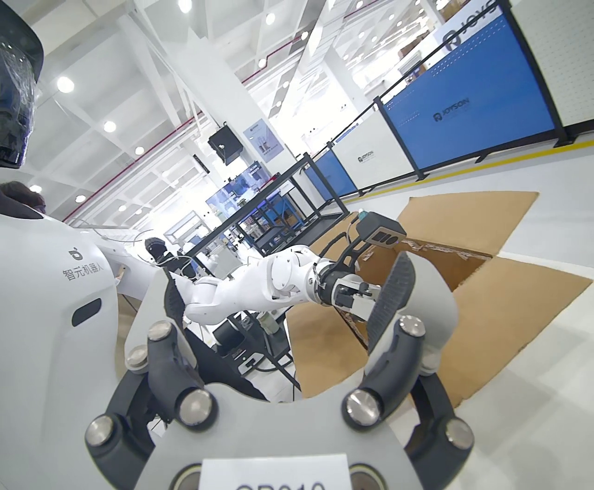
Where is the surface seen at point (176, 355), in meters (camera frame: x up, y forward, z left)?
(-0.036, 0.072, 0.038)

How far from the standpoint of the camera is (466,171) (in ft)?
7.502

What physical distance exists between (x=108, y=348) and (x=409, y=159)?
3290 millimetres

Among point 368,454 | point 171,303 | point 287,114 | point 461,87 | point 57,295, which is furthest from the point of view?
point 287,114

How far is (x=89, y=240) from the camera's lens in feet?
1.181

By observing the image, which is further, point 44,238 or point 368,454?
point 44,238

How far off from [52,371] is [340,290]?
13.86 inches

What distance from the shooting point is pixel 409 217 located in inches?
21.78

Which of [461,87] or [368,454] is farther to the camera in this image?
[461,87]

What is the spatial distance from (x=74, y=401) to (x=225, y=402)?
0.363m

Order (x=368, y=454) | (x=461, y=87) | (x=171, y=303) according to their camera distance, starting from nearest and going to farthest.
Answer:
(x=368, y=454) → (x=171, y=303) → (x=461, y=87)

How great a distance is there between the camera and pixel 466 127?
2156mm

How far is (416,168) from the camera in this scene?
2855 millimetres

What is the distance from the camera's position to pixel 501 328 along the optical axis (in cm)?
27.0

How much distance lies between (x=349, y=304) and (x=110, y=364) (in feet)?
1.231

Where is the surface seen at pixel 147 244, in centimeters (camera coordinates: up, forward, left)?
(-1.0, 170.1, 112.0)

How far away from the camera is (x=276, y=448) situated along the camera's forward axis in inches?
2.00

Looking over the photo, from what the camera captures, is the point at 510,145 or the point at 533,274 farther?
the point at 510,145

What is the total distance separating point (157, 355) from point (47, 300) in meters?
0.298

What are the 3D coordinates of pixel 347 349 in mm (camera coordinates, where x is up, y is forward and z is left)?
(-174, 366, -88)

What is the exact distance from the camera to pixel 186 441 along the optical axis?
5.2cm

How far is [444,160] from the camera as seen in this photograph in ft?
8.465

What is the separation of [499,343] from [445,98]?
274.0cm
